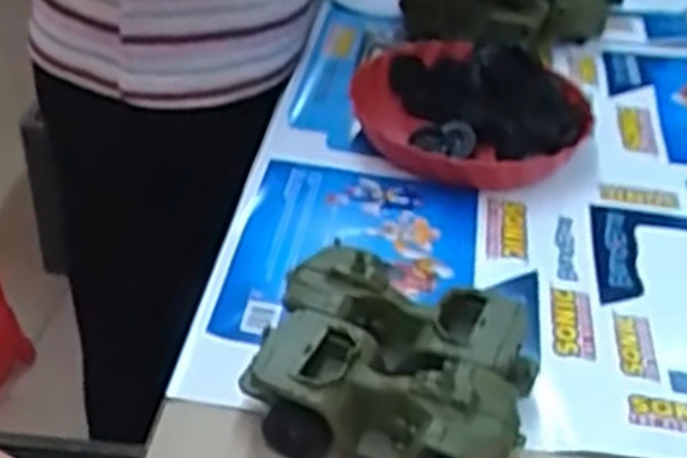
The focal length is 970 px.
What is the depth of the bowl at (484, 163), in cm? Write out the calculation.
Opposite edges: (352, 77), (573, 154)
Actual size ≈ 24.2 cm
Apparent size = √((573 - 352)² + (154 - 77)²) = 234 px
Distance from the camera = focal length · actual size / apparent size = 970 · 24.2 / 234 = 100.3 cm
